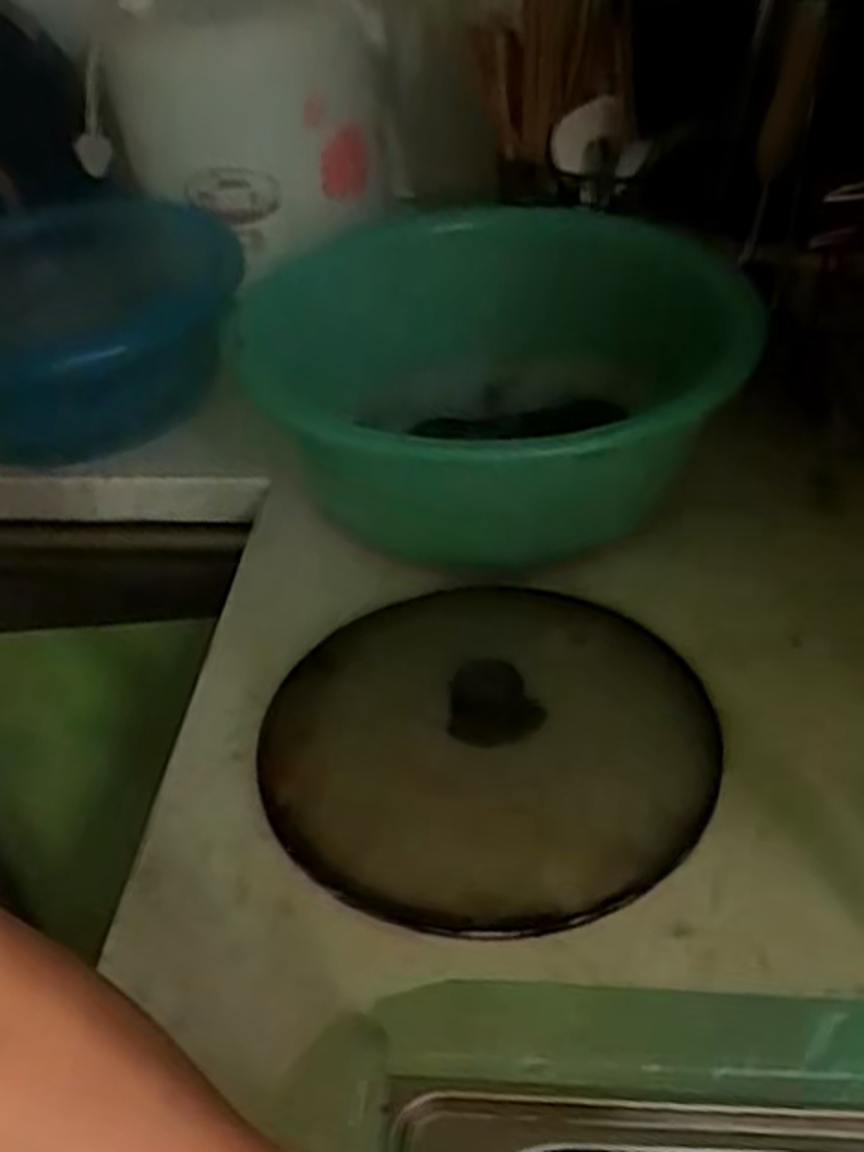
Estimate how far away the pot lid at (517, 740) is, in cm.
60.1
